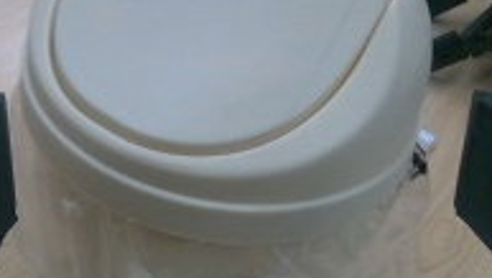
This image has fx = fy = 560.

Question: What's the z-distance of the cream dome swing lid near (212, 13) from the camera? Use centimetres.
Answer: Maybe 15.4 cm.

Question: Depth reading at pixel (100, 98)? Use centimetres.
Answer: 14.7 cm or so.

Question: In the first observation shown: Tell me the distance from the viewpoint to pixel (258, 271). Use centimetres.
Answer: 16.1 cm, roughly.

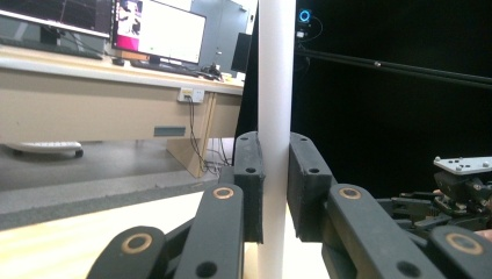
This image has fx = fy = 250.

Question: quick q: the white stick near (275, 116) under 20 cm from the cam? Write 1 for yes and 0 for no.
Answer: 1

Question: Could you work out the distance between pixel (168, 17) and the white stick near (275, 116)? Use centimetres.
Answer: roughly 193.5 cm

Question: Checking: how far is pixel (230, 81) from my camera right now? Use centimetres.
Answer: Somewhere near 197.8 cm.

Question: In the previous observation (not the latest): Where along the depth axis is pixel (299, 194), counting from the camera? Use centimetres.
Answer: Around 15.0 cm.

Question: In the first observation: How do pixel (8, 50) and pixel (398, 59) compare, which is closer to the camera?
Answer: Should be pixel (398, 59).

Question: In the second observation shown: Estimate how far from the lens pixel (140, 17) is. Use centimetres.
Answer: Its depth is about 164.6 cm.

